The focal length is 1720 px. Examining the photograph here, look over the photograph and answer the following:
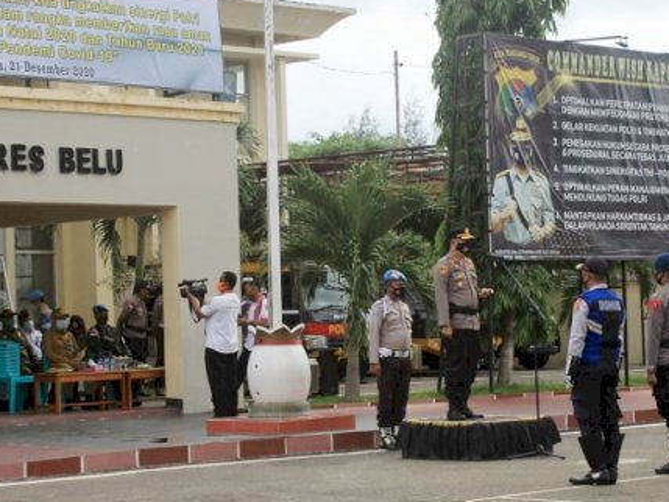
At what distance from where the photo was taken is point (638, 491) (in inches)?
480

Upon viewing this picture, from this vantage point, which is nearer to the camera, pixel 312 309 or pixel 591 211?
pixel 591 211

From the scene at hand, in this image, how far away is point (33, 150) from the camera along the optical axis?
2096cm

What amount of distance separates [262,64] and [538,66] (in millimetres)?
17233

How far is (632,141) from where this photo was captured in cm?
2583

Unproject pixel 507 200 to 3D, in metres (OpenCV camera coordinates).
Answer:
(2.41, -0.71, 23.95)

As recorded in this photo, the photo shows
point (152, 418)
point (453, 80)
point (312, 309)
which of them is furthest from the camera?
point (312, 309)

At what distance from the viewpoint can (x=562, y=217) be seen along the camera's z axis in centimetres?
2468

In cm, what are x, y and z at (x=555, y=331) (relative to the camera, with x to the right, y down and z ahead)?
(345, 125, 2679)

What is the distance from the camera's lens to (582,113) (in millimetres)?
25106

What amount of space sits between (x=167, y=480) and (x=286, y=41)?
1124 inches

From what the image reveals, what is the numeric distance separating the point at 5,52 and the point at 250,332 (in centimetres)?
451

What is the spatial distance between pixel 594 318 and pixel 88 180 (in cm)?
1015

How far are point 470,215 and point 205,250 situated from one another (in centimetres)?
378

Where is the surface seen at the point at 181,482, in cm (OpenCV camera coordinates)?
(-125, 189, 1405)

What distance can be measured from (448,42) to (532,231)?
257 inches

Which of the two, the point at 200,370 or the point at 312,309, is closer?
the point at 200,370

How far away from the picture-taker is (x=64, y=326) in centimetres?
2478

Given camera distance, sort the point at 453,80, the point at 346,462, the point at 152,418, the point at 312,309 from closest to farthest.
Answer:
the point at 346,462 → the point at 152,418 → the point at 453,80 → the point at 312,309

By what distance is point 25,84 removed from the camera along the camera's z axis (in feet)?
71.4

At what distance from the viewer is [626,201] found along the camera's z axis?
1011 inches

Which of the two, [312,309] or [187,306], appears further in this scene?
[312,309]

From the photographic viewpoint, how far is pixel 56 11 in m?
21.3
